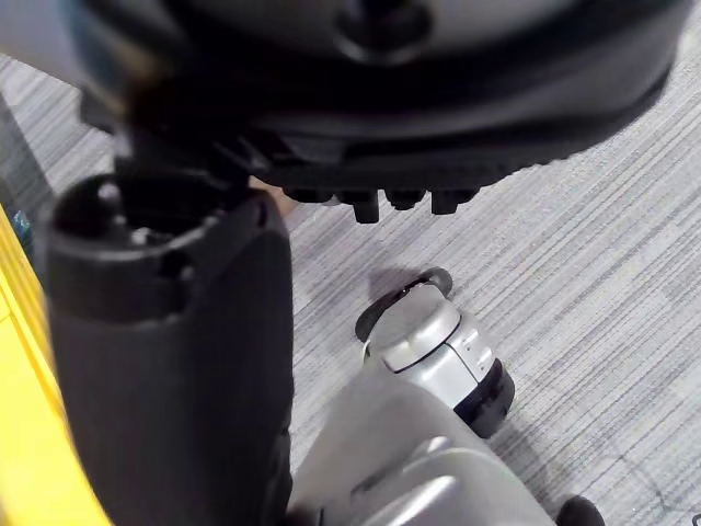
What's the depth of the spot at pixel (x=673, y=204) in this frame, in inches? The depth is 21.9 in.
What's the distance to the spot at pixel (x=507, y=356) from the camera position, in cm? I'd say 57.3 cm.
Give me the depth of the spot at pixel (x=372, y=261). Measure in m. Around 0.611 m.
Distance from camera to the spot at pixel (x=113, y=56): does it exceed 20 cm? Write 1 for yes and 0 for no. 0
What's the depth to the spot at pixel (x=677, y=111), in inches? The depth is 22.3 in.
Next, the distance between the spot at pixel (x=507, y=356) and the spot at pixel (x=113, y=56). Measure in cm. Straight line: 62.2 cm.
